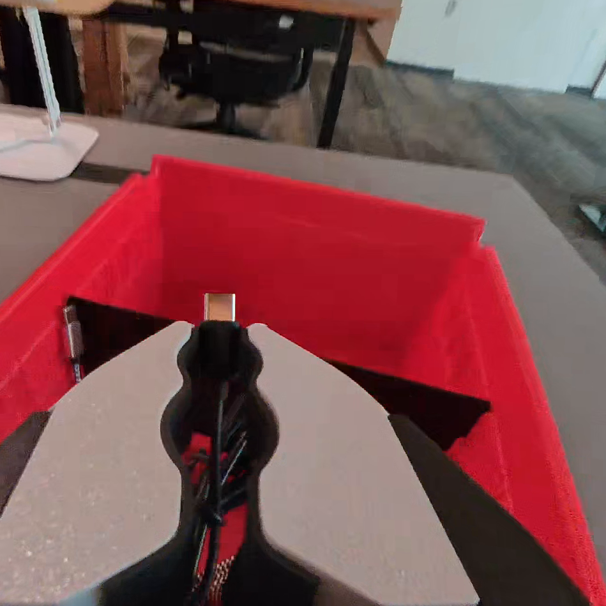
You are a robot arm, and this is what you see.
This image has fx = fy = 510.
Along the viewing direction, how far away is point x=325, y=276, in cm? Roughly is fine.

It's about 36 centimetres away.

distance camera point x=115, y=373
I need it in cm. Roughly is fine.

The depth is 10 centimetres.

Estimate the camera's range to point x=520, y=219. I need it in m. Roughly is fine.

Roughly 0.63 metres from the viewpoint.

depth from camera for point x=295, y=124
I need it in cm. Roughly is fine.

Roughly 309 centimetres.

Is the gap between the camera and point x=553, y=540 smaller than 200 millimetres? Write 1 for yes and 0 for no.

1

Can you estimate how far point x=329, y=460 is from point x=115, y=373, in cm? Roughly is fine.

Somewhere around 5 centimetres.

